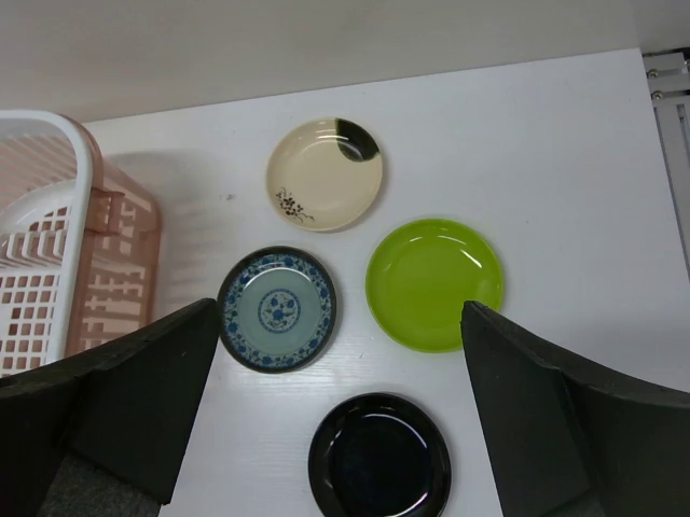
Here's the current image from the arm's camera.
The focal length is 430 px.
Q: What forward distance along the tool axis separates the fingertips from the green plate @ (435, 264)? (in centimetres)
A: 23 cm
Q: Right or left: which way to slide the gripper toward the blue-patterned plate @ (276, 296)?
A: left
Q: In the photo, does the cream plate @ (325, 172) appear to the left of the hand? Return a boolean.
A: true
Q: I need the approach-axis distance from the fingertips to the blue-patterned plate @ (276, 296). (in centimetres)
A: 21 cm
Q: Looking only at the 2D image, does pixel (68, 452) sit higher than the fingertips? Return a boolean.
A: false
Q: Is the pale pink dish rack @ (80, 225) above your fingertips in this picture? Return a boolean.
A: true
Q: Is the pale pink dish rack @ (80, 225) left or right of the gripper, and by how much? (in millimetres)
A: 256 mm left
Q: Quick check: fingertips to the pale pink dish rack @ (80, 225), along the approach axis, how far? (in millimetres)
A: 195 mm
